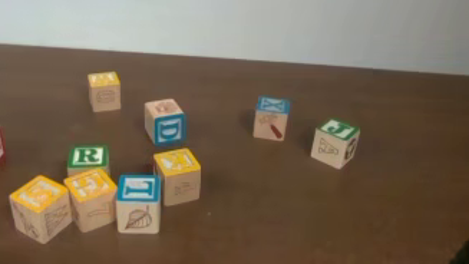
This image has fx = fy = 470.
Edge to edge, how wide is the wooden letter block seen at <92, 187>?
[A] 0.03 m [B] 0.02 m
[A]
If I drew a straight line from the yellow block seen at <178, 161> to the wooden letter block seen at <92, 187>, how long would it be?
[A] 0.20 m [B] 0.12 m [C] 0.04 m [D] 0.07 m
[D]
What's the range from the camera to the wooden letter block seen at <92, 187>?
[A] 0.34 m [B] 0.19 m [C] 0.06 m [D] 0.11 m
[A]
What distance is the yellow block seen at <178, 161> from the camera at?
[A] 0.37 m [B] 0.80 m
[A]
